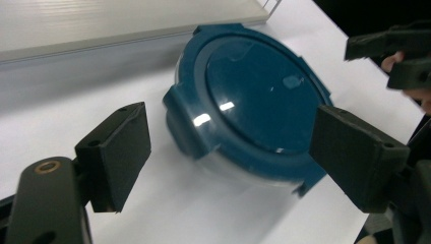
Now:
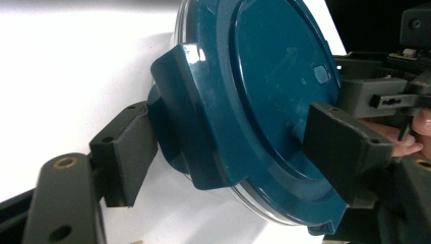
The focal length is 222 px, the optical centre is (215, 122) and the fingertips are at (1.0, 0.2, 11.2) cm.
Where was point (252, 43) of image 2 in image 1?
[222, 76]
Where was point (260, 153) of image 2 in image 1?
[237, 139]
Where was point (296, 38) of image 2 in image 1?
[262, 62]
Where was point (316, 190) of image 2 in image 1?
[294, 161]
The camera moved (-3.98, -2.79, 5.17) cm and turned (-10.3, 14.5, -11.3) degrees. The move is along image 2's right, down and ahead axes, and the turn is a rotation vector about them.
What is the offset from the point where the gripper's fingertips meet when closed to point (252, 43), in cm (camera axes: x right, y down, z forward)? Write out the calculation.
Same point in image 1: (222, 76)
Lens distortion: small
Corrected for the turn = (222, 76) rotated by (10.3, -14.5, 11.3) degrees = (178, 28)
Shift in x = 178 - 252 = -74 px
Pixels from centre = 178 - 215 = -37 px
Depth = (focal length * move right - pixels from centre * move ahead) / shift = (222 * (-3.98) - (-37) * 5.17) / (-74) = (-883.56 - (-191.29)) / (-74) = -692.27 / (-74) = 9.4 cm
Right of the camera = (x - centre x) * depth / focal length = (252 - 215) * 9.4 / 222 = 1.6 cm
Down from the camera = (y - centre y) * depth / focal length = (43 - 122) * 9.4 / 222 = -3.3 cm
From the fingertips = (right, down, depth) - fingertips = (1.6, -3.3, 9.4) - (1.0, 0.2, 11.2) = (0.6, -3.5, -1.8) cm
If I closed now, would that point be between the fingertips? no
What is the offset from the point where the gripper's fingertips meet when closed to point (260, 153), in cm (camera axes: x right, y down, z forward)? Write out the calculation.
Same point in image 1: (237, 139)
Lens distortion: small
Corrected for the turn = (237, 139) rotated by (10.3, -14.5, 11.3) degrees = (181, 97)
Shift in x = 181 - 260 = -79 px
Pixels from centre = 181 - 215 = -34 px
Depth = (focal length * move right - pixels from centre * move ahead) / shift = (222 * (-3.98) - (-34) * 5.17) / (-79) = (-883.56 - (-175.78)) / (-79) = -707.78 / (-79) = 9.0 cm
Right of the camera = (x - centre x) * depth / focal length = (260 - 215) * 9.0 / 222 = 1.8 cm
Down from the camera = (y - centre y) * depth / focal length = (153 - 122) * 9.0 / 222 = 1.3 cm
From the fingertips = (right, down, depth) - fingertips = (1.8, 1.3, 9.0) - (1.0, 0.2, 11.2) = (0.8, 1.1, -2.2) cm
If I closed now, would that point be between the fingertips? yes
